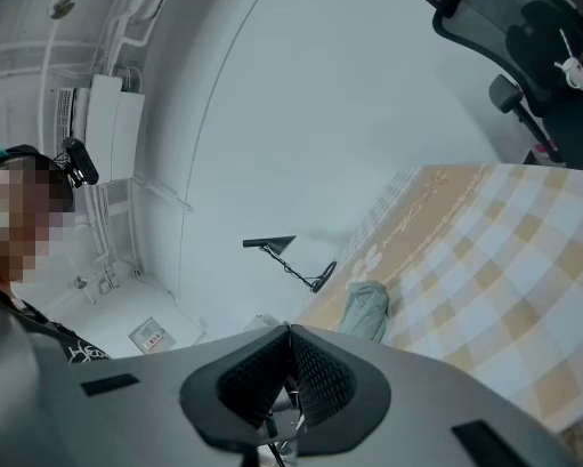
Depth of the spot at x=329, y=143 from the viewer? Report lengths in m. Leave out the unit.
0.880

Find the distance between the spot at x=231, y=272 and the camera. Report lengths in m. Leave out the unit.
1.523

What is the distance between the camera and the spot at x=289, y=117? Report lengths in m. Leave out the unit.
0.900

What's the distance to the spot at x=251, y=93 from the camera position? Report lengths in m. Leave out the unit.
0.911

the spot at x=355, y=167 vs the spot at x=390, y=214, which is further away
spot at x=355, y=167

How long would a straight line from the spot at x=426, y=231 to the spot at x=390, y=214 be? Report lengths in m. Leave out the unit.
0.275

